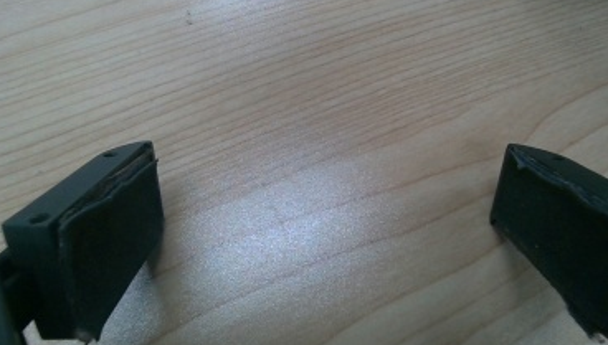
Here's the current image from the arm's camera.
> distance the spot at pixel <296, 101> and the spot at pixel <554, 42>
Use millimetres. Roughly is fine.
95
> Depth estimate for the spot at pixel <531, 297>, please. Use millimetres. Roughly is fine.
92
> Straight-line distance, the spot at pixel <531, 297> to the spot at pixel <95, 306> in millimetres? Roughly is fine.
101
> The spot at pixel <446, 339> and the spot at pixel <554, 42>: which is further from the camera?
spot at pixel <554, 42>
> Along the viewing direction, how far away is the spot at pixel <296, 101> in millimetres? Roughly is fine.
114
